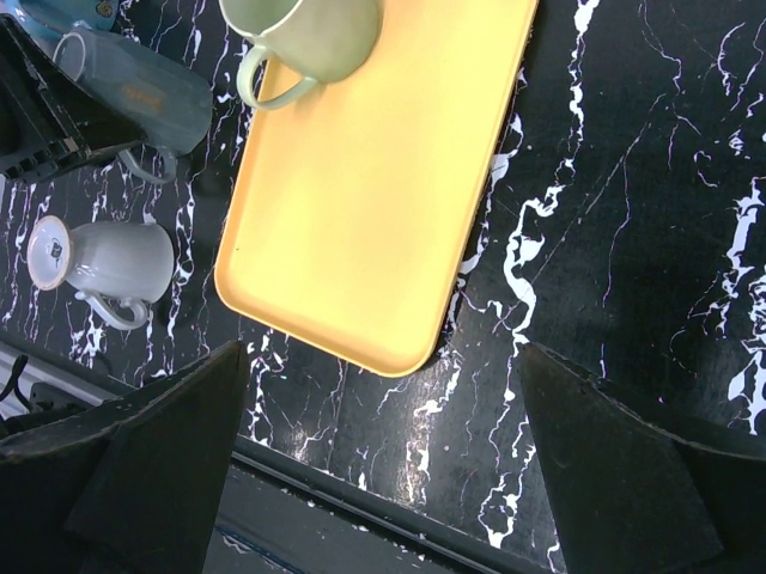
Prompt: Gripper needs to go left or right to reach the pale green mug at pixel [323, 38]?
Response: Left, judging by the image.

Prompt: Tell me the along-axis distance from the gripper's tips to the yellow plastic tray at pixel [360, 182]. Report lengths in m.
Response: 0.221 m in the pointing direction.

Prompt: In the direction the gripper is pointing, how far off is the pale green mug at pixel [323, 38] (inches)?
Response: 10.4 in more.

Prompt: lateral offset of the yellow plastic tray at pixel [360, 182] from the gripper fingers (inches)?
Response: My estimate is 0.7 in to the left.

